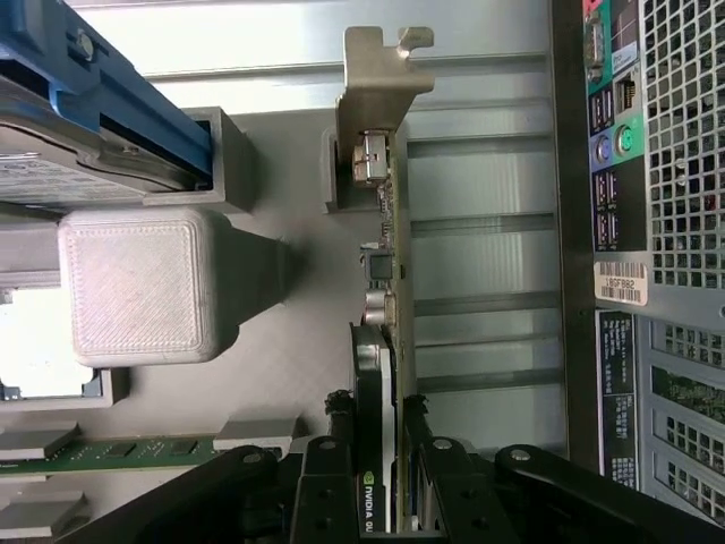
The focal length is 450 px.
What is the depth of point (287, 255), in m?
0.221
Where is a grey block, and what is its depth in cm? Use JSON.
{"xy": [141, 283], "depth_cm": 7.8}
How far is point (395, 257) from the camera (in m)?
0.151
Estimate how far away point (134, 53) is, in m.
0.219
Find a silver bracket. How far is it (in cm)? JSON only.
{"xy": [381, 81], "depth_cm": 11.8}
